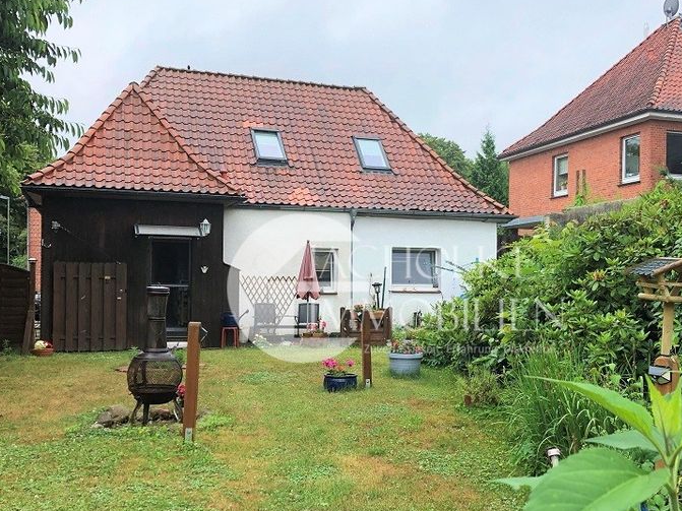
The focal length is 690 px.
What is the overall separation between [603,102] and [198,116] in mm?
12501

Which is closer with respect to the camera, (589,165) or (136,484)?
(136,484)

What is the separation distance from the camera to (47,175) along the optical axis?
520 inches

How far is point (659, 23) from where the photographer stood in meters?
22.8

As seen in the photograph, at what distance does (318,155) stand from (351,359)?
674cm

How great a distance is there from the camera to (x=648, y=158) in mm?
18736

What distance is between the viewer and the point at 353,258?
16.0 m

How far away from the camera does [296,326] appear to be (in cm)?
1547

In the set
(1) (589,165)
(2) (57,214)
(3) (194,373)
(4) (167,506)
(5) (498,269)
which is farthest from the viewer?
(1) (589,165)

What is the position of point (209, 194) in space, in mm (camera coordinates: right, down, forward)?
(-2530, -1177, 13785)

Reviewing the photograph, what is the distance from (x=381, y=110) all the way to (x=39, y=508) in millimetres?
15865

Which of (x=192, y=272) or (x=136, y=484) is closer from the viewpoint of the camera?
(x=136, y=484)

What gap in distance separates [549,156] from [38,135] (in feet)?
56.3

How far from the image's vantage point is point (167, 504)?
484 centimetres

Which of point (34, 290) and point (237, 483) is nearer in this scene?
point (237, 483)

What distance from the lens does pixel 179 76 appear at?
18090mm

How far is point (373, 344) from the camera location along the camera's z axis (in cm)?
1433

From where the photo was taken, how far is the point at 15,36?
8688 mm

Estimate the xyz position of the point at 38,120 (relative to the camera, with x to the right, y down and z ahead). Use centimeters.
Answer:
(-425, -190, 1025)

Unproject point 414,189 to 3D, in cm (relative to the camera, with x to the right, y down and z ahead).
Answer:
(181, -162, 1697)

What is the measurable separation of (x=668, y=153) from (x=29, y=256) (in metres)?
21.6

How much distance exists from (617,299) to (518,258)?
92.8 inches

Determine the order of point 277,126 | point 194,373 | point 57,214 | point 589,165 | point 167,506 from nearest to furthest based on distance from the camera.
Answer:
point 167,506, point 194,373, point 57,214, point 277,126, point 589,165
